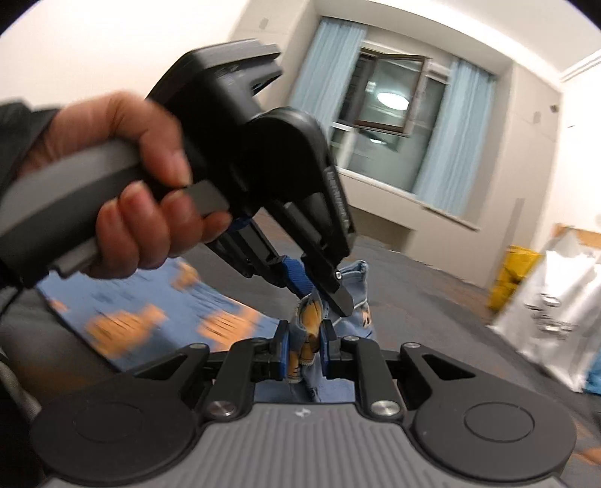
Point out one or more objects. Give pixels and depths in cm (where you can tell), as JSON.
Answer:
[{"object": "pants", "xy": [150, 315], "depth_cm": 22.7}, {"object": "window", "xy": [387, 128]}]

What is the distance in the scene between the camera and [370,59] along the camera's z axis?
86.04 inches

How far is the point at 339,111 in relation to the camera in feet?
7.813

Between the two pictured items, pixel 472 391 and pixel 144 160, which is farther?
pixel 144 160

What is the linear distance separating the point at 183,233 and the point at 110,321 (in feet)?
0.507

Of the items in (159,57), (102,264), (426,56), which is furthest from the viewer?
(426,56)

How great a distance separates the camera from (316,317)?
0.160 m

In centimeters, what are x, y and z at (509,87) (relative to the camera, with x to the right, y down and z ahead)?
(167.4, -142.8, 147.0)

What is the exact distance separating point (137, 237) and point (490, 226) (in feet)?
7.041

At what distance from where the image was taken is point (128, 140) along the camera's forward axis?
0.314 feet

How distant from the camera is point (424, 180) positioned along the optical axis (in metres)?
2.116

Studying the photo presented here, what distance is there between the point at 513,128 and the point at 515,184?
17.68 inches

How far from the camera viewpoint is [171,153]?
0.100 m

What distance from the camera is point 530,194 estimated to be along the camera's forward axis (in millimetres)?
1561

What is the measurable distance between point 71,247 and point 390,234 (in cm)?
221.2

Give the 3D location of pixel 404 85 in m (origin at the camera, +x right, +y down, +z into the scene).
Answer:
(0.989, -1.749, 2.229)

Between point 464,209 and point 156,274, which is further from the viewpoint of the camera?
point 464,209

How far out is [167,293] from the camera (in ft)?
0.935
